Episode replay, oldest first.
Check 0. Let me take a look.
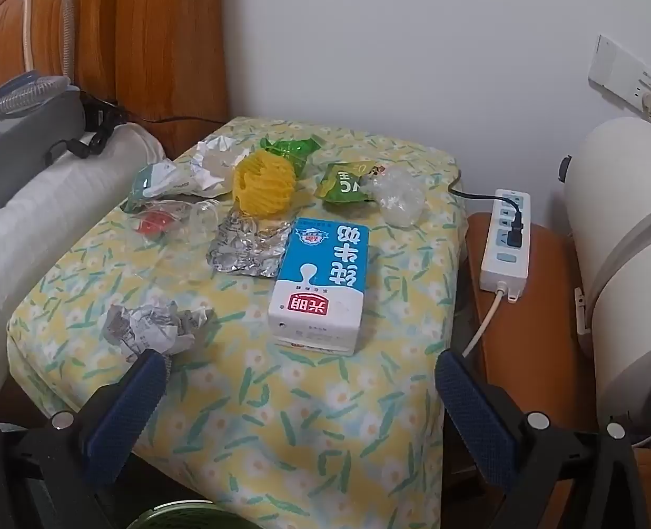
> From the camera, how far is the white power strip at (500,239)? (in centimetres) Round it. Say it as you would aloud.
thirty-six centimetres
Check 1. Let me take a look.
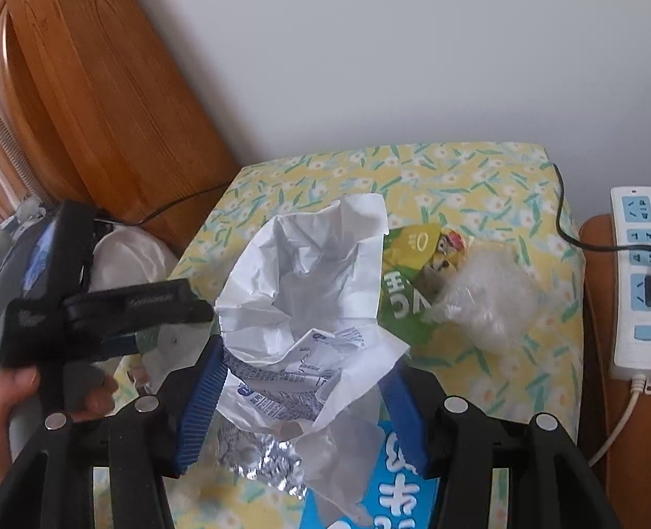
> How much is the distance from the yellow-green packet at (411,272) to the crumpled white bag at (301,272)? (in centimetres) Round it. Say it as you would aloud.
twelve centimetres
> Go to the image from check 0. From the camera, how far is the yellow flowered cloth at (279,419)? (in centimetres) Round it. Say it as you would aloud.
twenty centimetres
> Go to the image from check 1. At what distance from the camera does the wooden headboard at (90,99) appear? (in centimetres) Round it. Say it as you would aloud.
twenty-four centimetres
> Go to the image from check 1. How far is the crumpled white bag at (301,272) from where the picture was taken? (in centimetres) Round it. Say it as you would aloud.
eleven centimetres
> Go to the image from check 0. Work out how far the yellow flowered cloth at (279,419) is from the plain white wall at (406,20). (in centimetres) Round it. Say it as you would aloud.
fifty-four centimetres
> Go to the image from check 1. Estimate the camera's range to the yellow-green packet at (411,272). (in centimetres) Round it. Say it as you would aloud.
twenty-one centimetres
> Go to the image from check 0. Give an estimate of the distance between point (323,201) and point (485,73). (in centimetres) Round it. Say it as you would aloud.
thirty-five centimetres
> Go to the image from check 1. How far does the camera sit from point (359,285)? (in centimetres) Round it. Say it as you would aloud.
ten centimetres
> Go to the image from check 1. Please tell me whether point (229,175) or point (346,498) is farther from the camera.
point (229,175)
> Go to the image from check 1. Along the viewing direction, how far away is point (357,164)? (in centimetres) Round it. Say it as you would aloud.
thirty-five centimetres
